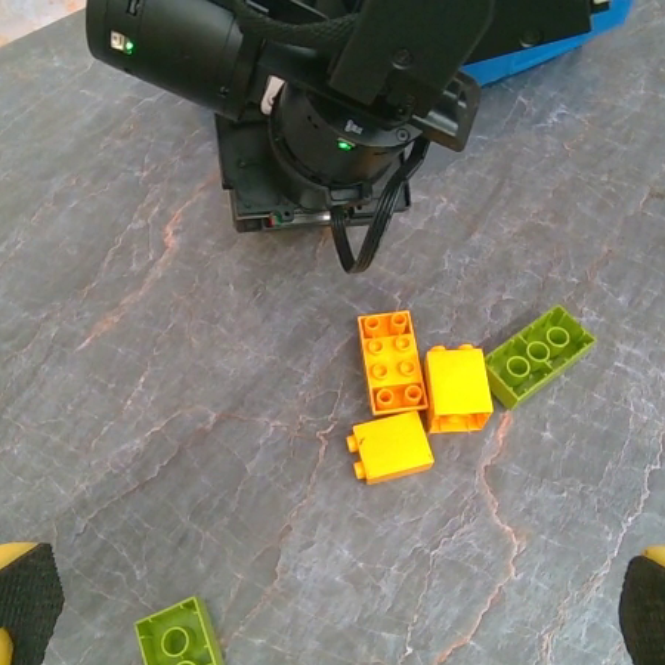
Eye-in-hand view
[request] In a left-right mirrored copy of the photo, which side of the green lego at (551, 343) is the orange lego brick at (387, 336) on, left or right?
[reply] right
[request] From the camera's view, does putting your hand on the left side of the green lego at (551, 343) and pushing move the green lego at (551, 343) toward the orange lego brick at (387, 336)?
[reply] no
